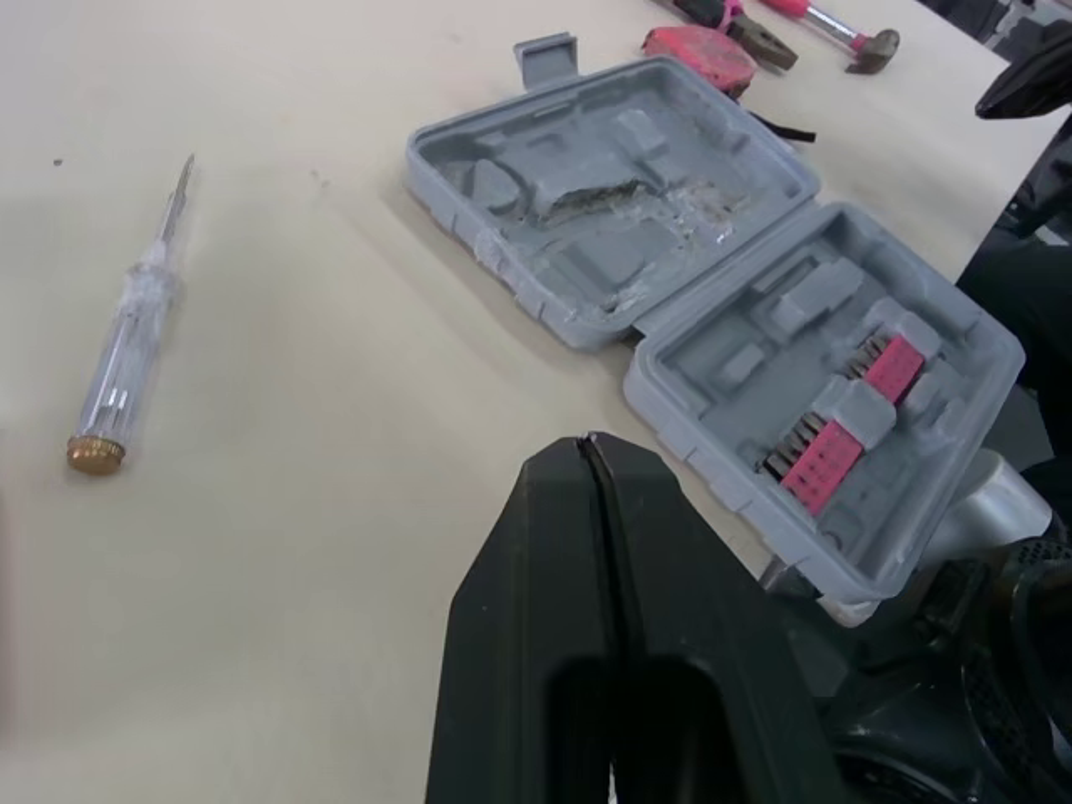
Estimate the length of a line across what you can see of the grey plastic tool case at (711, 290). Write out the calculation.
True size ≈ 24.5 cm
Edge pixels: (493, 105), (950, 492)
Apparent size = sqrt((950 - 493)^2 + (492 - 105)^2) = 599 px
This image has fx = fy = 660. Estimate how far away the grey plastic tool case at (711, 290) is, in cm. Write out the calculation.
Depth = focal length * true size / apparent size = 660 * 24.5 / 599 = 27.0 cm
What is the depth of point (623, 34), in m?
0.409
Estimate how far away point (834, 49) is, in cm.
51.1
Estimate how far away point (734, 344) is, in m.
0.271
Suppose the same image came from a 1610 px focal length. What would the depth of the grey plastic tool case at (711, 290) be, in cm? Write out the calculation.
Depth = focal length * true size / apparent size = 1610 * 24.5 / 599 = 65.9 cm
